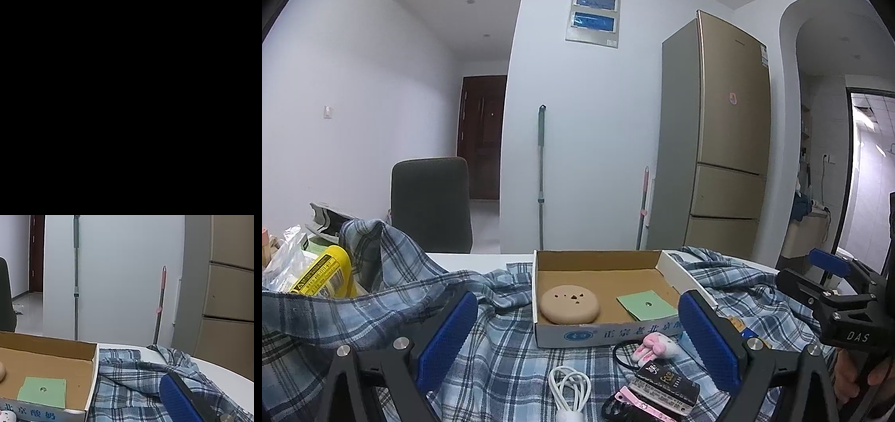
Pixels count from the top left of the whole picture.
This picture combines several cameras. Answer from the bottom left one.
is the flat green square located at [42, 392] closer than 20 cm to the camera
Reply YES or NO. NO.
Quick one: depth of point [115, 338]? 153.1 cm.
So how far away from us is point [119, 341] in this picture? 153.7 cm.
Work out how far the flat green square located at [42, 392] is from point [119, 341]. 125.1 cm.
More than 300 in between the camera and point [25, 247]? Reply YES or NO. NO.
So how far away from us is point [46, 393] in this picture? 28.7 cm.
